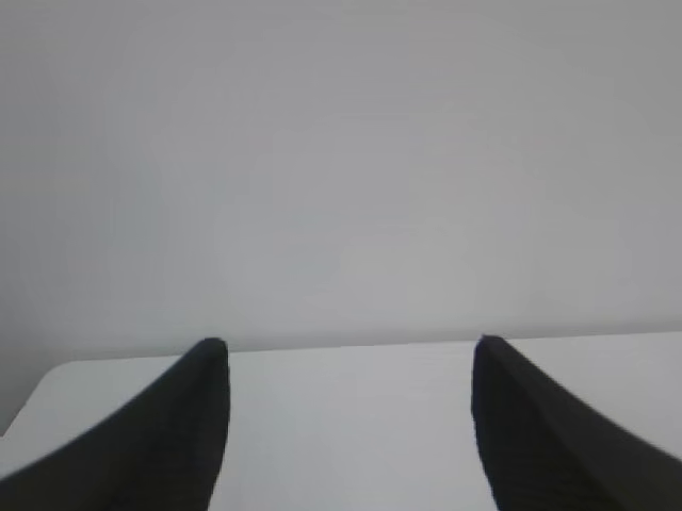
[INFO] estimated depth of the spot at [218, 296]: 63.7 cm
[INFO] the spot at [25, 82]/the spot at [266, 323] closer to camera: the spot at [25, 82]
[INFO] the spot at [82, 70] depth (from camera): 50.3 cm
